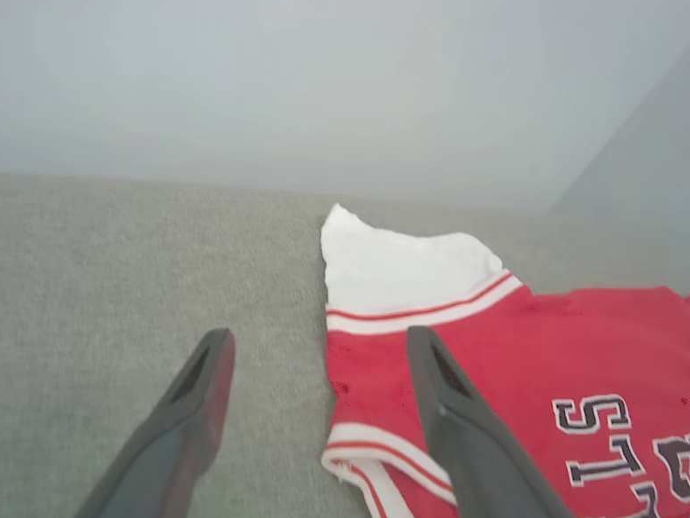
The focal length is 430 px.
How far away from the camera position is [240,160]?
1.775ft

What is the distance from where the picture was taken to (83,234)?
27.2 cm

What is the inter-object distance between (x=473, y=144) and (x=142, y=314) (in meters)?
0.533

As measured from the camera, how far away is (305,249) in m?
0.319

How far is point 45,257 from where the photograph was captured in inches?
9.81

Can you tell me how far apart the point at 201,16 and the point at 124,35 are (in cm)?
7.4

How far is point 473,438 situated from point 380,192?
588 millimetres

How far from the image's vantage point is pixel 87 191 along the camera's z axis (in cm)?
30.7

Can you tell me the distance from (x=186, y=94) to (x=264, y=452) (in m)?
0.396

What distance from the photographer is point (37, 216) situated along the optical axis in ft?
0.897

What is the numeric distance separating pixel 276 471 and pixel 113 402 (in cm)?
8.6

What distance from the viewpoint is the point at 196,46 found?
436 mm

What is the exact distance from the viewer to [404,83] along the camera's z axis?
53.6 centimetres

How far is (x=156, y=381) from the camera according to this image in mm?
211

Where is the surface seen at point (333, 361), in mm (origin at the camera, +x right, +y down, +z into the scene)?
(-7, 60, 247)

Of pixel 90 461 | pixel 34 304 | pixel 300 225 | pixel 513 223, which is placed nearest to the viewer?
pixel 90 461

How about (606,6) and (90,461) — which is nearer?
(90,461)

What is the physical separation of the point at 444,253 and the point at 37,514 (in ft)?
0.974

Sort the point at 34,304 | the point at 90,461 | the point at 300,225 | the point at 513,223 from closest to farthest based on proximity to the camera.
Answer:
the point at 90,461
the point at 34,304
the point at 300,225
the point at 513,223

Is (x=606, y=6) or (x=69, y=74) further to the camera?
(x=606, y=6)

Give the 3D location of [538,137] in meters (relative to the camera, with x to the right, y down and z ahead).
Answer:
(0.286, -0.177, 0.667)

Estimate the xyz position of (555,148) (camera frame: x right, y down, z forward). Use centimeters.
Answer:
(32.3, -16.8, 69.1)

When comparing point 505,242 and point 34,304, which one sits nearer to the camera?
point 34,304
